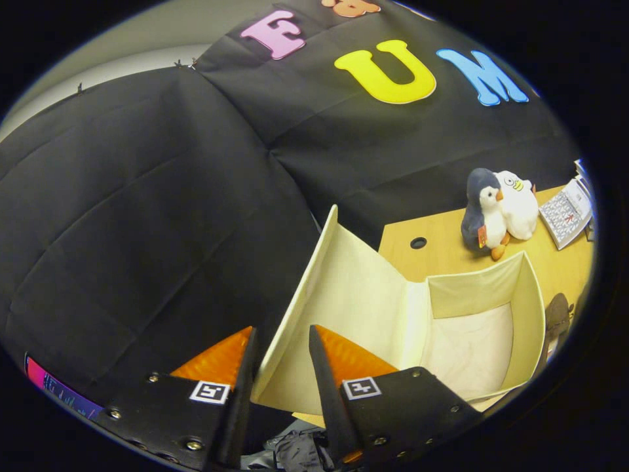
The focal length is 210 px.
Give the range difference of the point at column 235, row 162 relative to the worktop located at column 445, row 242. Use a full sentence. Subtracting the depth of the worktop located at column 445, row 242 from that of the point at column 235, row 162 gives 12.6cm.
Give the range difference of the point at column 332, row 101 relative to the point at column 451, row 309. Use a full sentence. Subtracting the depth of the point at column 451, row 309 from that of the point at column 332, row 101 gives 31.3cm.
Give the range difference of the point at column 401, row 143 relative to the point at column 108, row 309. Use a full sentence. Subtracting the depth of the point at column 108, row 309 from that of the point at column 401, row 143 gives 35.8cm.
